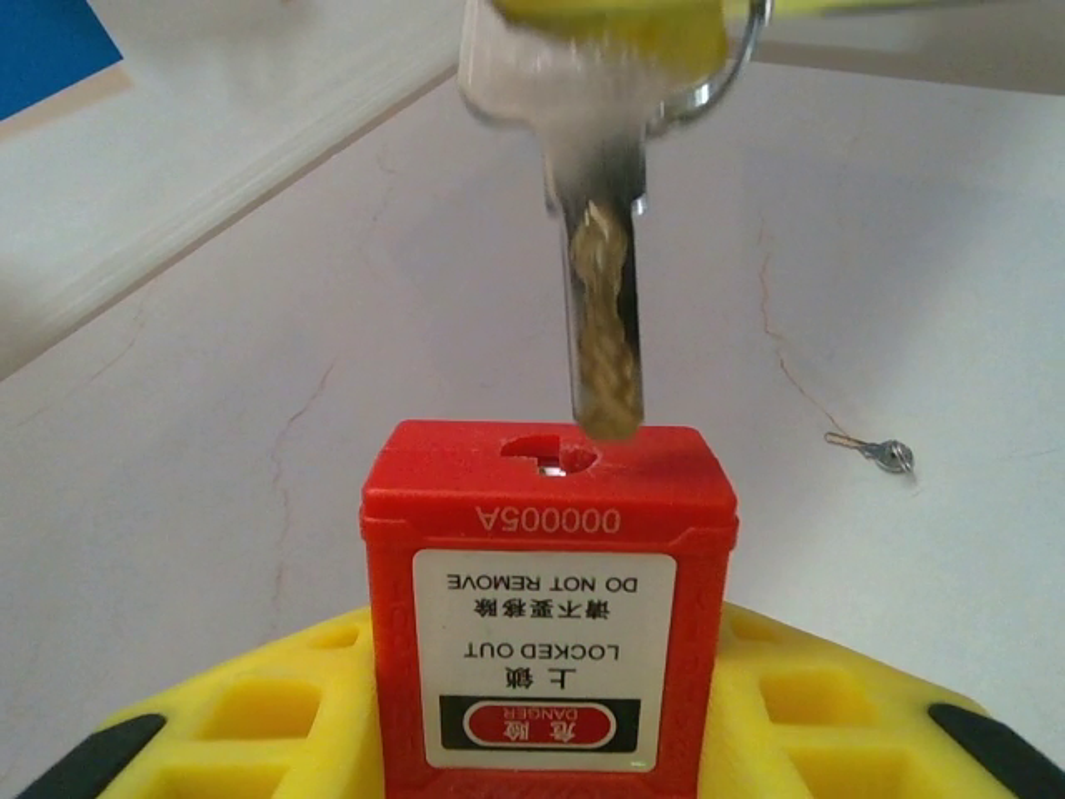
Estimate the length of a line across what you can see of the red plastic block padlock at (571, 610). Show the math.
True size ≈ 3.7 cm
Endpoints: (371, 610), (719, 610)
Size in the image = 719 − 371 = 348 px
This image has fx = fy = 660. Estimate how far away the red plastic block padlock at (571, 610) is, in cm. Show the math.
Distance from the camera = focal length × true size / size in the image = 660 × 3.7 / 348 = 7.0 cm
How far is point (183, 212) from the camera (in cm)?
50.5
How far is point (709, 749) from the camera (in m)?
0.069
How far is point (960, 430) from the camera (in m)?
0.273
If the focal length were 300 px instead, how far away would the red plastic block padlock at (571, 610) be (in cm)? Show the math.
Distance from the camera = focal length × true size / size in the image = 300 × 3.7 / 348 = 3.2 cm
